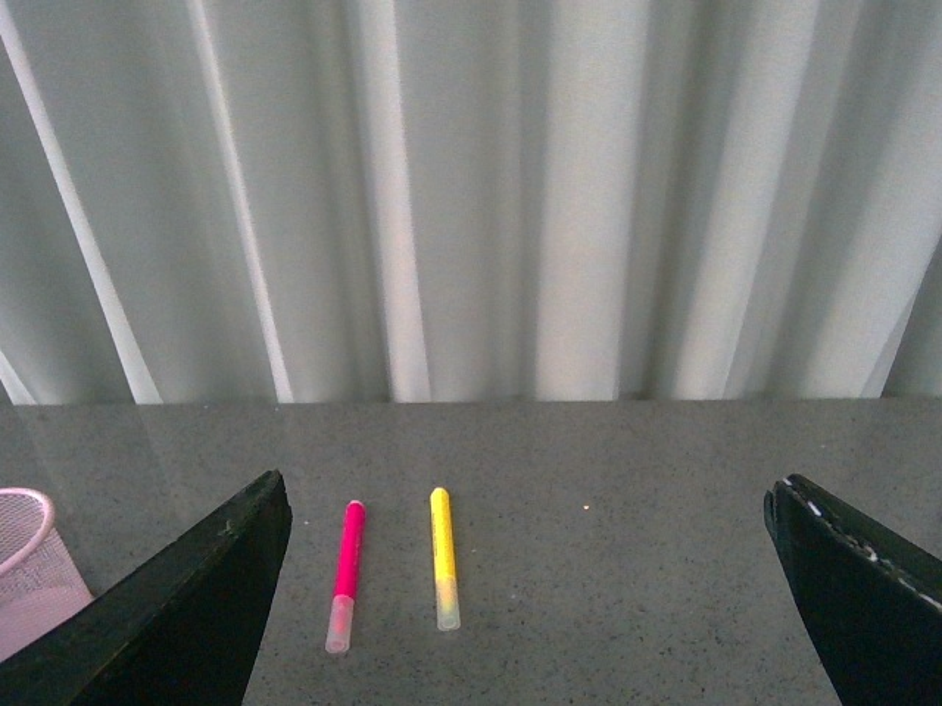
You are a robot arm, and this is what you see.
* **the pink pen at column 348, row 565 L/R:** left
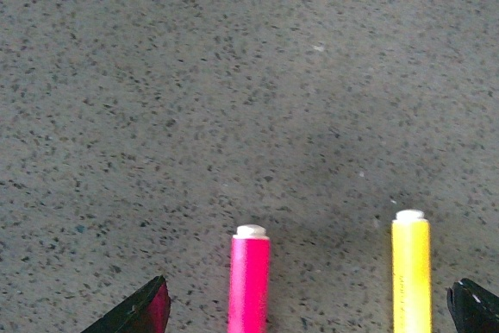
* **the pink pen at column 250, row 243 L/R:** left
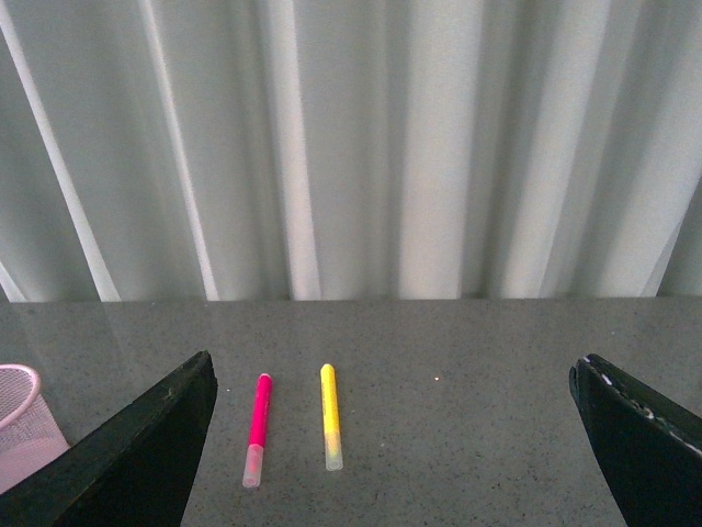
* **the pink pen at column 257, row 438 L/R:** left
